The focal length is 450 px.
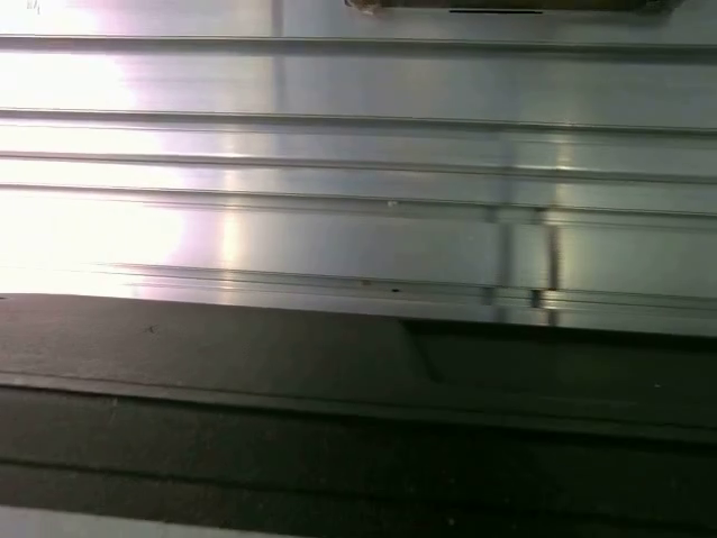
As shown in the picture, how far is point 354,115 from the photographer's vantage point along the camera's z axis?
22.6cm

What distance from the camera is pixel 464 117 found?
8.73 inches

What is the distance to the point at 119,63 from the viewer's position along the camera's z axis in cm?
23.4

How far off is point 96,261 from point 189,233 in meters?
0.06

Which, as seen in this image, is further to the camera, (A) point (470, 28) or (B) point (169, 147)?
(B) point (169, 147)

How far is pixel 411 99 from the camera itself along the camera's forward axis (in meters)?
0.22

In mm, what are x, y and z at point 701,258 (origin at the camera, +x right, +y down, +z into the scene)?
(173, -5, 224)

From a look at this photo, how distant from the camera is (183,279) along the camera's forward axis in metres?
0.25

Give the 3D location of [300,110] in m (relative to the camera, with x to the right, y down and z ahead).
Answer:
(-0.029, -0.080, 0.228)

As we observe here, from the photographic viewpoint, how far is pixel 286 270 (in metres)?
0.24

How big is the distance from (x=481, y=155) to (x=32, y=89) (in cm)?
24.0

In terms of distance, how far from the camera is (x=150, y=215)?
0.805 feet

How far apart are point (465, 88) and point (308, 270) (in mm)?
121

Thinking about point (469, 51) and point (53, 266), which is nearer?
point (469, 51)

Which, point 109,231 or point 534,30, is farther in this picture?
point 109,231

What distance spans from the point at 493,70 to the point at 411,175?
0.06 m

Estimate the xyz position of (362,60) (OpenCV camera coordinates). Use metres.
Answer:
(0.002, -0.104, 0.223)

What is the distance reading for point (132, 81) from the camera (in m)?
0.23

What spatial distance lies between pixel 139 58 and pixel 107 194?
7.4 centimetres

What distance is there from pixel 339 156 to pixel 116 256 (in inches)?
5.37

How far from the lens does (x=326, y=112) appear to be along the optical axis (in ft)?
0.74
